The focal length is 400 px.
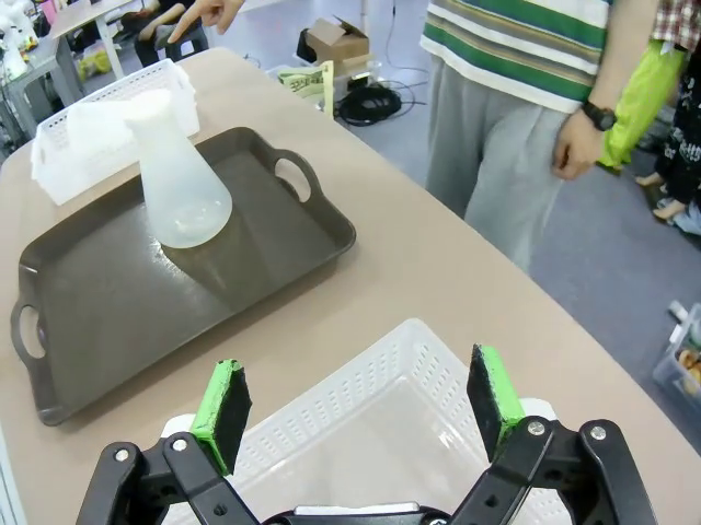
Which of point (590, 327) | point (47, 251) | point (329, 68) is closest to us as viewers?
point (47, 251)

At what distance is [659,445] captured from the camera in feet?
0.906

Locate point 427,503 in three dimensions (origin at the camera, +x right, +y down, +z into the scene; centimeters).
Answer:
(6.1, 18.5, 27.6)

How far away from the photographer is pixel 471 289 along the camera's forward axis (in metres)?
0.392

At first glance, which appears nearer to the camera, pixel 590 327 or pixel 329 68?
pixel 590 327

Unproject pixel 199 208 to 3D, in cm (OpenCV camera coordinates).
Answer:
(-16.4, -7.0, 40.5)

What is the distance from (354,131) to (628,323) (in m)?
1.595

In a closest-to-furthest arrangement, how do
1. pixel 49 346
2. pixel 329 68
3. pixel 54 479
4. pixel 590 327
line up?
pixel 54 479, pixel 49 346, pixel 590 327, pixel 329 68

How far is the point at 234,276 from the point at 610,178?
206.2 cm

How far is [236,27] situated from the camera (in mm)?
3138

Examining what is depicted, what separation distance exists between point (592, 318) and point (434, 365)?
4.244 ft

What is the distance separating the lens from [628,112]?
1.551m

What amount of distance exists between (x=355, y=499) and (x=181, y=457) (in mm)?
241

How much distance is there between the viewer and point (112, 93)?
0.592m

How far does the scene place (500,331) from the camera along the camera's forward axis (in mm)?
363

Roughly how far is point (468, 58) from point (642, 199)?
1717 mm

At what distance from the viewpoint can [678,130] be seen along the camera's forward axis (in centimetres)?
143.0

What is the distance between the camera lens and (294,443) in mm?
295

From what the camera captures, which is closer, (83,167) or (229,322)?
(229,322)

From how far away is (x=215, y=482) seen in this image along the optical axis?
0.254ft

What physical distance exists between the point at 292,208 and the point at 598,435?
0.422m

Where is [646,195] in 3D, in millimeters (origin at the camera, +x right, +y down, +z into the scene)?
(1566, -411, 1666)
